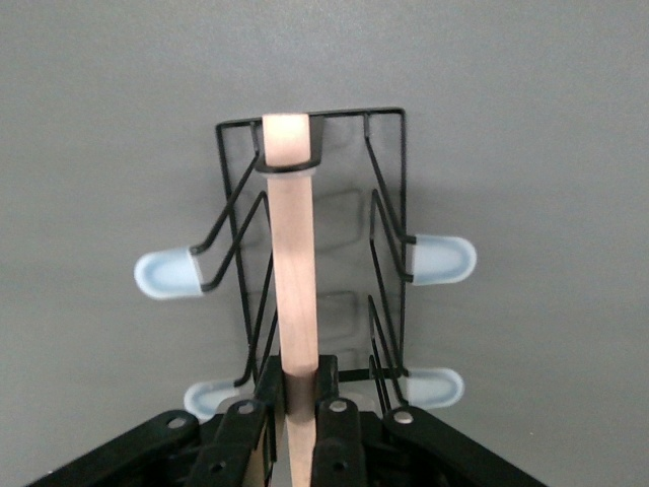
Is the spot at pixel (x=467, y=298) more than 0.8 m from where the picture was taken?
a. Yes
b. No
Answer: b
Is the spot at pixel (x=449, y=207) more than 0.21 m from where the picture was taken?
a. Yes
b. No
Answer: a
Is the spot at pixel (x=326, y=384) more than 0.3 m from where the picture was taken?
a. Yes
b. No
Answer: b
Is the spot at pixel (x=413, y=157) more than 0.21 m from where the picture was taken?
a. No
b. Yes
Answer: b
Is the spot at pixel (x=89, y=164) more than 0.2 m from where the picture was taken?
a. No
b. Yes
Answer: b
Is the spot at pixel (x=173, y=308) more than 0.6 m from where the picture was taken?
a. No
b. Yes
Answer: a
